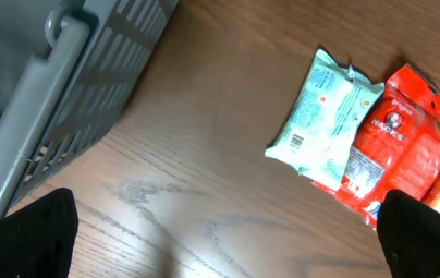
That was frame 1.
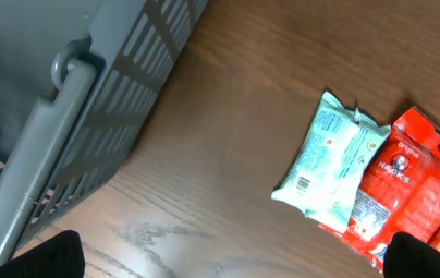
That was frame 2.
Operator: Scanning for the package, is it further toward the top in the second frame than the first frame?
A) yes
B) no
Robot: B) no
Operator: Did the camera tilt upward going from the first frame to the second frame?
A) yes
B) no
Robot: A) yes
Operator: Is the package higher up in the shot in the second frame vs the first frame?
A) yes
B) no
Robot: B) no
